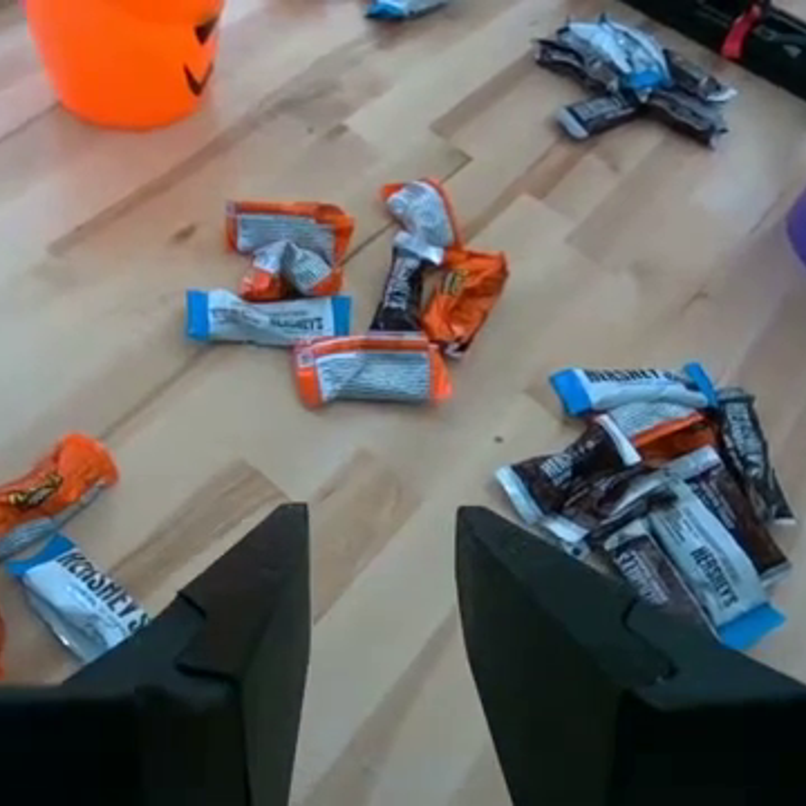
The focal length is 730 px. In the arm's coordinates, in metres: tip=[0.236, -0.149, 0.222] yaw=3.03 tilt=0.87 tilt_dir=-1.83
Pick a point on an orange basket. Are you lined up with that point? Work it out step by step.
Orange basket: at (126, 48)
Going straight down, the gripper lands at: (253, 717)
Error right in the image ≈ -0.096 m
Error up in the image ≈ 0.356 m
Image right, in the arm's axes = (cos(yaw), sin(yaw)) = (cos(3.03), sin(3.03)) = (-0.994, 0.111)
Image up, in the arm's axes = (-sin(yaw), cos(yaw)) = (-0.111, -0.994)
Move = error right × image right + error up × image up = -0.096 × (-0.994, 0.111) + 0.356 × (-0.111, -0.994) = (0.056, -0.365) m
Goal = tip + move = (0.236, -0.149) + (0.056, -0.365) = (0.292, -0.514) m
Length of the move = √(0.056² + (-0.365)²) = 0.369 m
Lined up (within 0.02 m)? 0.369 ≥ 0.02, so no
